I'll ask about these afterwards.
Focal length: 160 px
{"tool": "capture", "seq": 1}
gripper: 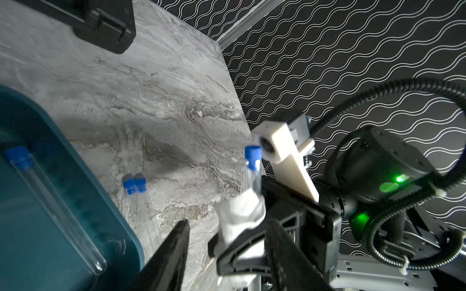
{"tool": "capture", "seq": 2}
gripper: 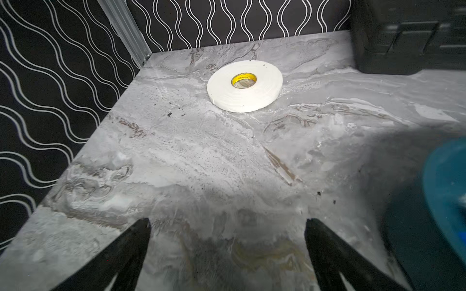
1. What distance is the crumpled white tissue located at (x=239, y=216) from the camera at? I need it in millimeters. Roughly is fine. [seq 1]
~145 millimeters
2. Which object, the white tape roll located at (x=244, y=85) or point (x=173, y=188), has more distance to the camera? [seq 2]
The white tape roll located at (x=244, y=85)
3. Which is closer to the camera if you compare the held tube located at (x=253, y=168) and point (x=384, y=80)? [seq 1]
The held tube located at (x=253, y=168)
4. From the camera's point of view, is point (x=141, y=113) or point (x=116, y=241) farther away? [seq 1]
Point (x=141, y=113)
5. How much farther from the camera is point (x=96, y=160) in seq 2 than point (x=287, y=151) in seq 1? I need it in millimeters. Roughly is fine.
73 millimeters
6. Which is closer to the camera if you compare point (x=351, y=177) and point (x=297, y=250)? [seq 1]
Point (x=297, y=250)
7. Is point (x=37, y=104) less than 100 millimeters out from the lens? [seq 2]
No
